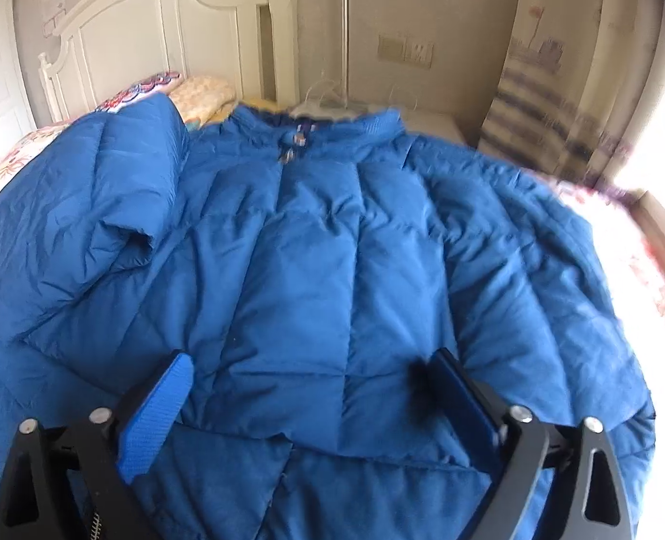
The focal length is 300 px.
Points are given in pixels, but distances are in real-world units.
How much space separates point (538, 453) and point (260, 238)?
15.8cm

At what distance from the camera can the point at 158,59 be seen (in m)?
0.834

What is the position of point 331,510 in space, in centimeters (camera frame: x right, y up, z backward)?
(0.1, -8.4, -7.9)

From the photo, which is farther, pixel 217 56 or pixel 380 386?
pixel 217 56

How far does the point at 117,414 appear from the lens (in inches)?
2.38

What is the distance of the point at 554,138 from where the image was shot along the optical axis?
499mm

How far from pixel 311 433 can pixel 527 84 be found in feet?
2.606

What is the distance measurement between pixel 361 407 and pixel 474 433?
0.154 feet

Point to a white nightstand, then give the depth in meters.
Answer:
(428, 122), 0.798 meters

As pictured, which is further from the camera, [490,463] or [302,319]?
[302,319]

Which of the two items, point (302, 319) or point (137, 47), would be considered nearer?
point (302, 319)

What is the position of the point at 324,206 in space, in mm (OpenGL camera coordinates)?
(-5, 39, -182)

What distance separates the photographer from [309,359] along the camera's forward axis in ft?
0.389

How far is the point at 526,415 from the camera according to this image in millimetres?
65

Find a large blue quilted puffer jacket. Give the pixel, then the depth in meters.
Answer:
(312, 282), 0.142 meters

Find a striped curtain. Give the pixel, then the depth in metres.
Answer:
[539,98], 0.486 metres

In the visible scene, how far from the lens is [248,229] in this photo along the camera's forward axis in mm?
164

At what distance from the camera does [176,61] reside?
0.838 m

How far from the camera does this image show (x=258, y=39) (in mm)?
772

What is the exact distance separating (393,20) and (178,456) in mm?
1079
